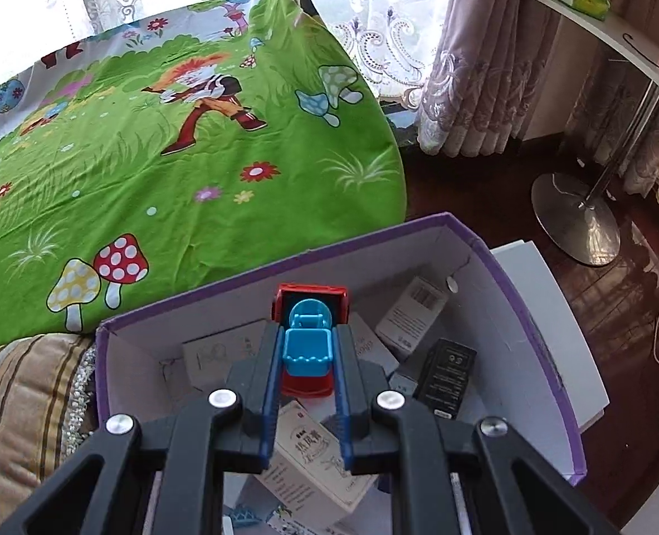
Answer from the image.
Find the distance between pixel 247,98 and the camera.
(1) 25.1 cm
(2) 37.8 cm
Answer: 2
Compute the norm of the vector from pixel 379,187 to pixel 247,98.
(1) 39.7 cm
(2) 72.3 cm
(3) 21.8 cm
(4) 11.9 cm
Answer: 3
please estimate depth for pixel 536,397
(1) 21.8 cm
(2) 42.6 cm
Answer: 1
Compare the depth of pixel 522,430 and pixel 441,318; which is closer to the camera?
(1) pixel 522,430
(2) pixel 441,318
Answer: 1
